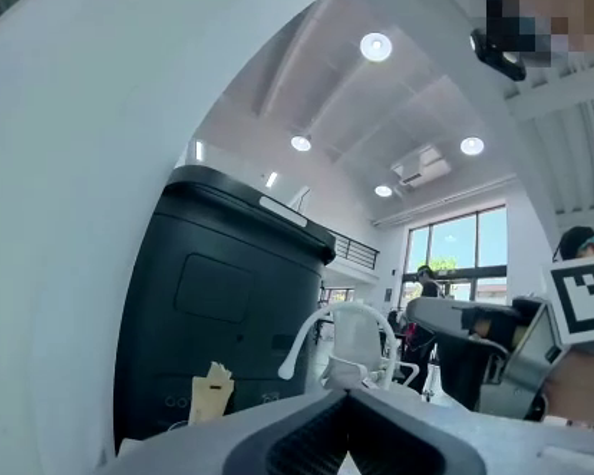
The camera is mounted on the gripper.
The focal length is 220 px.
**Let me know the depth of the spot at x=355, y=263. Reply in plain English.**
The camera's distance to the spot at x=355, y=263 comes out to 21.9 feet.

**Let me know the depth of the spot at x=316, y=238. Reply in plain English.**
The camera's distance to the spot at x=316, y=238 comes out to 1.9 feet.

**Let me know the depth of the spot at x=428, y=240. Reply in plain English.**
The camera's distance to the spot at x=428, y=240 comes out to 19.0 feet.

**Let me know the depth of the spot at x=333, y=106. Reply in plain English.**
The camera's distance to the spot at x=333, y=106 comes out to 15.9 feet.

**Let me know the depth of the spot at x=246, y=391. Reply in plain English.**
The camera's distance to the spot at x=246, y=391 comes out to 1.5 feet.

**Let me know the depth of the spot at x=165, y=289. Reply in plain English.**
The camera's distance to the spot at x=165, y=289 comes out to 1.4 feet.

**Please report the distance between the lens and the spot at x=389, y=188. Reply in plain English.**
The depth of the spot at x=389, y=188 is 19.7 feet.

